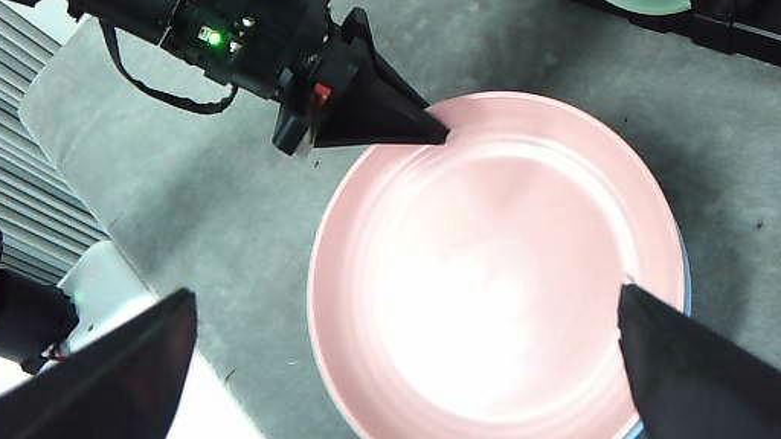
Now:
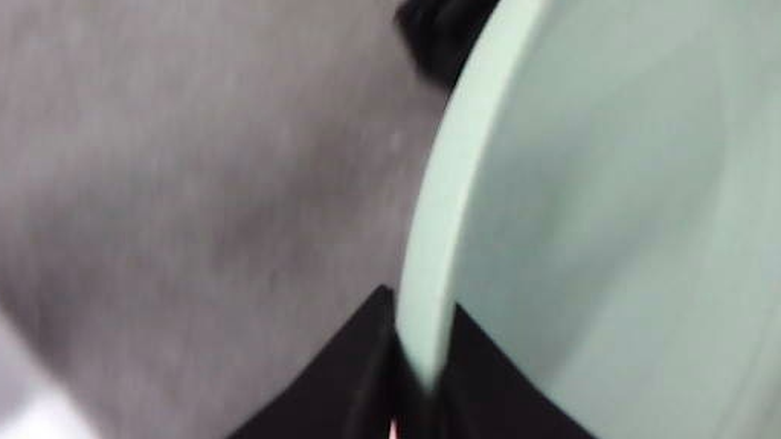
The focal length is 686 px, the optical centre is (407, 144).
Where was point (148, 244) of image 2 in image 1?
[219, 160]
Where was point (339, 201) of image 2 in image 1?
hidden
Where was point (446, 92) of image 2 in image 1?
out of view
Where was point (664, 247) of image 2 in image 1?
out of view
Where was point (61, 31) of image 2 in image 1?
hidden
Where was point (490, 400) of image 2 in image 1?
on the gripper
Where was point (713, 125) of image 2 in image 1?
out of view
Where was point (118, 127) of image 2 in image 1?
[198, 79]
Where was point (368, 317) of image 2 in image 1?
on the gripper
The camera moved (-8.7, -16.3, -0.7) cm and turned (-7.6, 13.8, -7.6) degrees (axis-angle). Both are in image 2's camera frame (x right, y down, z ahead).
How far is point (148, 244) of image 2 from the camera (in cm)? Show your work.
Match in image 1: (219, 160)
Lens distortion: small
With the camera's turn undone = (219, 160) rotated by (7.6, -13.8, 7.6) degrees = (28, 26)
Shift in y = 26 − 244 = -218 px
Pixels from centre = 26 − 144 = -118 px
Depth = (focal length × move down − pixels from centre × move ahead) / shift = (686 × (-16.3) − (-118) × (-0.7)) / (-218) = (-11181.8 − 82.6) / (-218) = -11264.4 / (-218) = 51.7 cm
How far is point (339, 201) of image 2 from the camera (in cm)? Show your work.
Match in image 1: hidden, so can't triangulate
Estimated depth ≈ 49.7 cm
